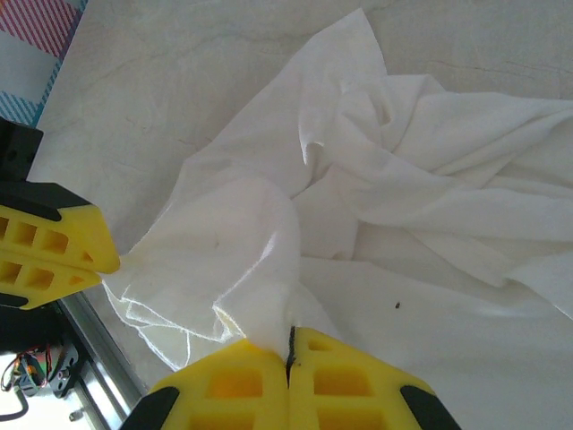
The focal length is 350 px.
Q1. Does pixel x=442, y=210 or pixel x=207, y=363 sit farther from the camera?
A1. pixel x=442, y=210

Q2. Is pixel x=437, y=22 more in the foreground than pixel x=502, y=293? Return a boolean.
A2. false

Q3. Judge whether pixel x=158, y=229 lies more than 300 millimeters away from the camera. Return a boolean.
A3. false

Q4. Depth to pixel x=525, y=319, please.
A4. 197 millimeters

